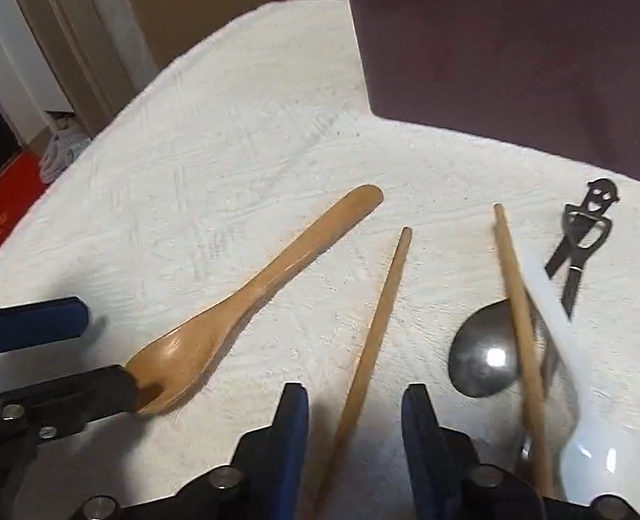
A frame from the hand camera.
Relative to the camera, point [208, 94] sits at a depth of 30.6 cm.
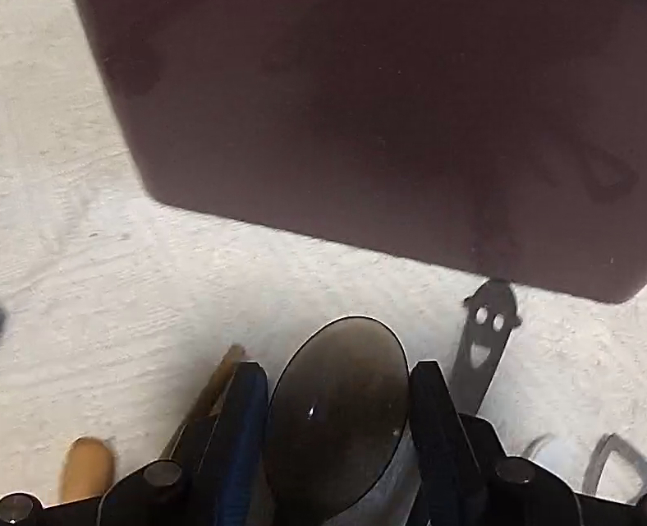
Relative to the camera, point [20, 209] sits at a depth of 16.2 cm.
